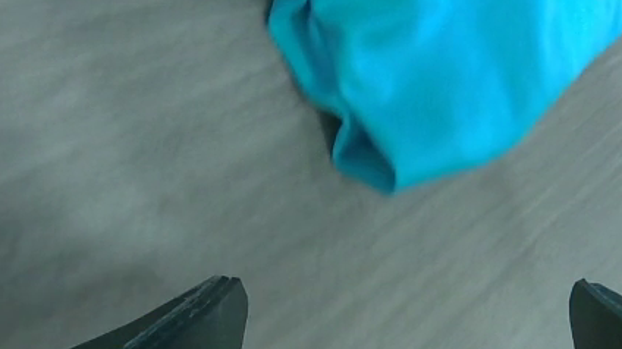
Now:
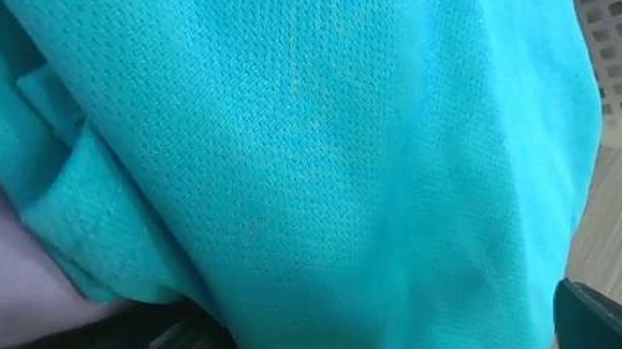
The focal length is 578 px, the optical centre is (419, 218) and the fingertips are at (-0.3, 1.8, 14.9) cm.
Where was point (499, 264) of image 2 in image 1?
out of view
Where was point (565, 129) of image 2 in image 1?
out of view
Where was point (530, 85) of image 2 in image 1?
out of view
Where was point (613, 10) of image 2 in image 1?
out of view
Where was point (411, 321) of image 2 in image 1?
[446, 10]
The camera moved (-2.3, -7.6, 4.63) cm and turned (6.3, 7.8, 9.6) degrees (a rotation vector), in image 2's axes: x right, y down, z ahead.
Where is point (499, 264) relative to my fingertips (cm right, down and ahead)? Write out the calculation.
Same point in image 1: out of view, so can't triangulate
Depth by eye ≈ 16.3 cm
Right of the camera = (x - centre x) * depth / focal length = (499 - 419) * 16.3 / 578 = 2.3 cm
Down from the camera = (y - centre y) * depth / focal length = (264 - 218) * 16.3 / 578 = 1.3 cm
From the fingertips = (right, down, depth) - fingertips = (2.3, 1.3, 16.3) - (-0.3, 1.8, 14.9) = (2.6, -0.5, 1.4) cm
If I closed now, would that point be between the fingertips? maybe
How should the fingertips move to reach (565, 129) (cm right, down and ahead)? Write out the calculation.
Same point in image 1: out of view, so can't triangulate
Depth by eye ≈ 23.6 cm
Right of the camera = (x - centre x) * depth / focal length = (565 - 419) * 23.6 / 578 = 6.0 cm
Down from the camera = (y - centre y) * depth / focal length = (129 - 218) * 23.6 / 578 = -3.6 cm
From the fingertips = (right, down, depth) - fingertips = (6.0, -3.6, 23.6) - (-0.3, 1.8, 14.9) = (6.3, -5.4, 8.7) cm
If I closed now, would that point be between the fingertips? no
